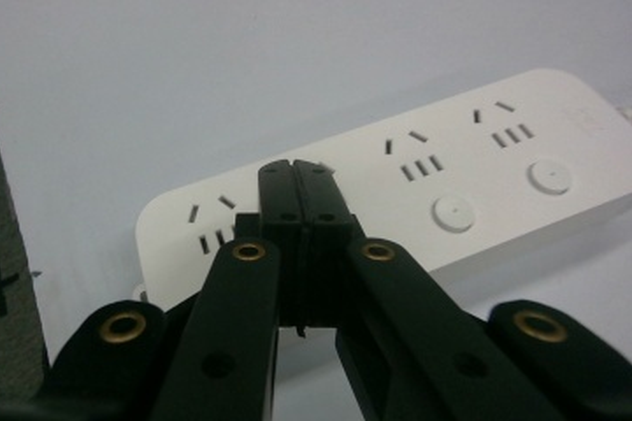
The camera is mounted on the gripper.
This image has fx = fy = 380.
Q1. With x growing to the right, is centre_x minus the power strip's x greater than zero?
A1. no

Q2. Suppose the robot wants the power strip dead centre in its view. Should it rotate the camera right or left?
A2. right

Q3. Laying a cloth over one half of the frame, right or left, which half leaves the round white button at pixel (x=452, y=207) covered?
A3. right

